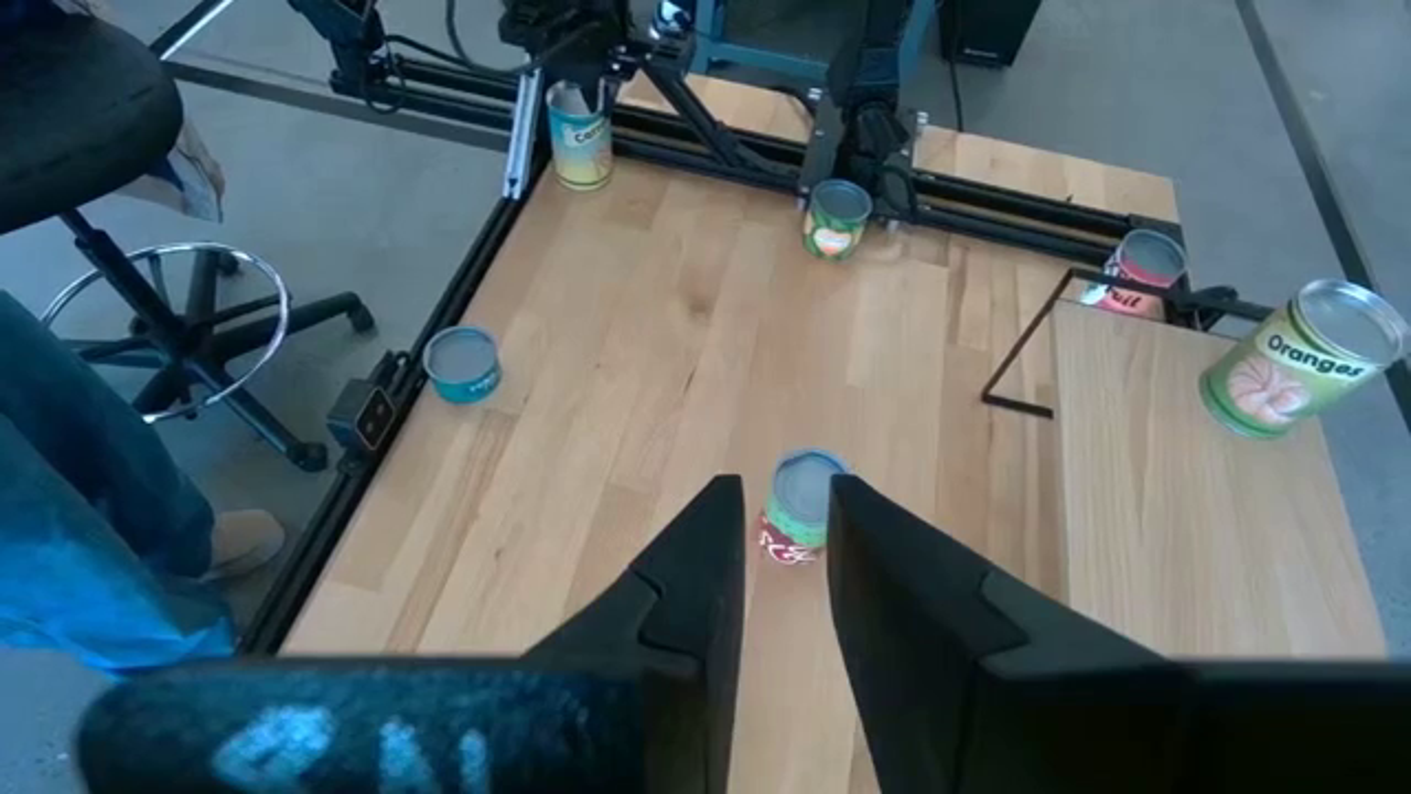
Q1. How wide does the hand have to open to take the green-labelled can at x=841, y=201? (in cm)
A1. around 6.0 cm

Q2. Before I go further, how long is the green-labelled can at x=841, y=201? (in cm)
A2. around 8.4 cm

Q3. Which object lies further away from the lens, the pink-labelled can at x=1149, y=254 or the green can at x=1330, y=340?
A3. the pink-labelled can

